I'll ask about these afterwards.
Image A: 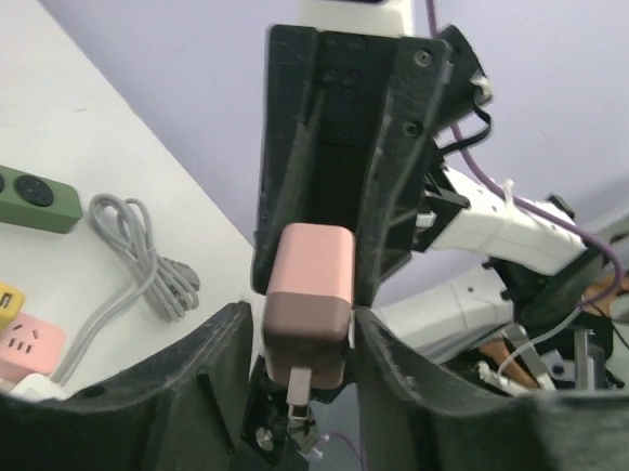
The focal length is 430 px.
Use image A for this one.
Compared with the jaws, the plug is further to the left in the image.
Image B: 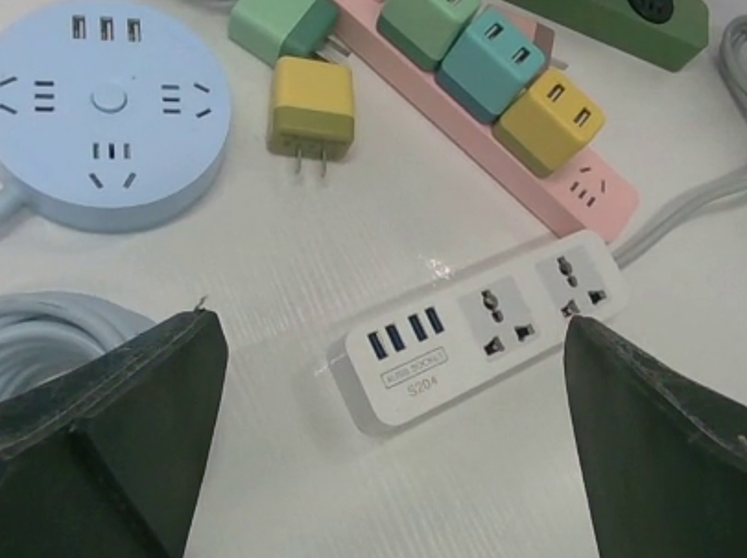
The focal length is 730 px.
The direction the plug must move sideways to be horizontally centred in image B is left.
